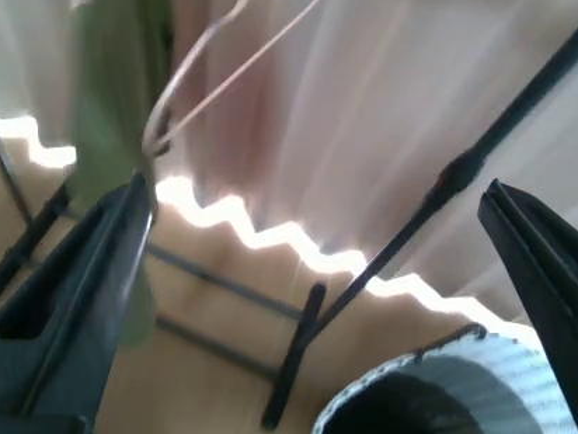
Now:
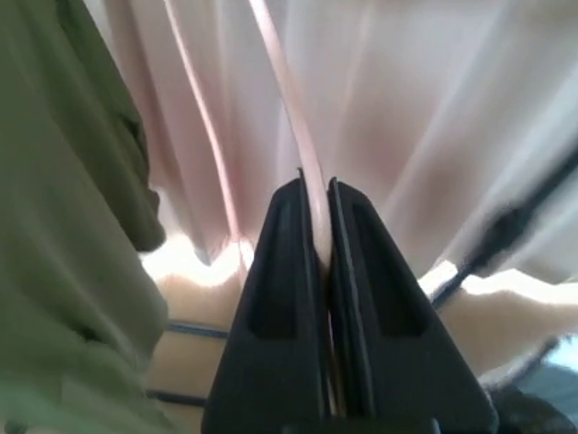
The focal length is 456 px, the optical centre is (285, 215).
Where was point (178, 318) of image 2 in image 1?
[161, 243]
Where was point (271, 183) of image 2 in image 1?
[278, 149]
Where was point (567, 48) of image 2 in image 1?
[562, 88]
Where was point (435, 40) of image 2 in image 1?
[453, 45]
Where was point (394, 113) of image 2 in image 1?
[404, 105]
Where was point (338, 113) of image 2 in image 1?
[356, 91]
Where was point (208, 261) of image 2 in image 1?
[202, 204]
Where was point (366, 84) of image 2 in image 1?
[386, 70]
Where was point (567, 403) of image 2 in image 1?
[483, 414]
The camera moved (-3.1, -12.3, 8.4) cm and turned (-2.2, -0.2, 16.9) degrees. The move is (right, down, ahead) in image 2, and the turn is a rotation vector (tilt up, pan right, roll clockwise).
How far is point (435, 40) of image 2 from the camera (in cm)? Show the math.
In image 1: (453, 45)
Lens distortion: small
Corrected for the turn = (453, 45) rotated by (2.2, 0.2, -16.9) degrees = (397, -18)
Shift in y = -18 - 40 = -58 px
Pixels from centre = -18 - 215 = -233 px
Depth = (focal length × move down - pixels from centre × move ahead) / shift = (456 × (-12.3) - (-233) × 8.4) / (-58) = (-5608.8 - (-1957.2)) / (-58) = -3651.6 / (-58) = 63.0 cm
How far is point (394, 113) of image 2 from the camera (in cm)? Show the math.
In image 1: (404, 105)
Lens distortion: small
Corrected for the turn = (404, 105) rotated by (2.2, 0.2, -16.9) degrees = (367, 56)
Shift in y = 56 - 113 = -57 px
Pixels from centre = 56 - 215 = -159 px
Depth = (focal length × move down - pixels from centre × move ahead) / shift = (456 × (-12.3) - (-159) × 8.4) / (-57) = (-5608.8 - (-1335.6)) / (-57) = -4273.2 / (-57) = 75.0 cm
